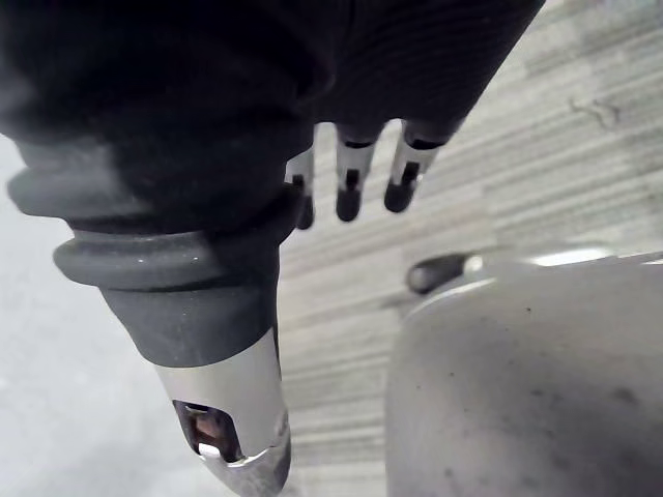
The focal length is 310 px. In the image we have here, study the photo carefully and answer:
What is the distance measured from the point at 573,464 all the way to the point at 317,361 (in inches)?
20.89

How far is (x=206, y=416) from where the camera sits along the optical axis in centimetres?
6.9

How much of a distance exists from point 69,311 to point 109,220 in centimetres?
46.4

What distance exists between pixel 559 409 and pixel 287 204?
126 millimetres

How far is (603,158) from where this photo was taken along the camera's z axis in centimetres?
45.8

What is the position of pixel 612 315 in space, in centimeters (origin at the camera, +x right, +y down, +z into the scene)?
(12.6, 2.3, 13.6)

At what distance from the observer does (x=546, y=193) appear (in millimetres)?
482

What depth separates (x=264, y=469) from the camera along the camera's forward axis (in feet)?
0.274

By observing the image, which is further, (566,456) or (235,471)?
(566,456)

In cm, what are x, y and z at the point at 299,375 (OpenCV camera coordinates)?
(-4.7, 22.4, 62.3)

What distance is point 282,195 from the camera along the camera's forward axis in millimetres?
63

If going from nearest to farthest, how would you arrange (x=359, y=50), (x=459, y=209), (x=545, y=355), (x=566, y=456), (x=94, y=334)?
(x=359, y=50)
(x=566, y=456)
(x=545, y=355)
(x=94, y=334)
(x=459, y=209)

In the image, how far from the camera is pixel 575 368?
0.122 metres

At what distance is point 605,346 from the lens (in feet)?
0.406

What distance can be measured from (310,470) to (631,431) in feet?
2.068

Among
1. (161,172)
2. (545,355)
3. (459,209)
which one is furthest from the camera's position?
(459,209)

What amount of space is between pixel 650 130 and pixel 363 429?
648 millimetres

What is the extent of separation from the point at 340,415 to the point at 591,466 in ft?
1.773

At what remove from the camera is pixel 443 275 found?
521 millimetres

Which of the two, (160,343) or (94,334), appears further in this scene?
(94,334)

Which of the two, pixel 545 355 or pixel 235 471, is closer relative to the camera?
pixel 235 471

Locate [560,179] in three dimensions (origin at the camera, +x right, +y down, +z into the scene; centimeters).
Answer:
(36.1, -12.7, 47.6)

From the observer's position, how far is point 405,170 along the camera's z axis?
155 mm
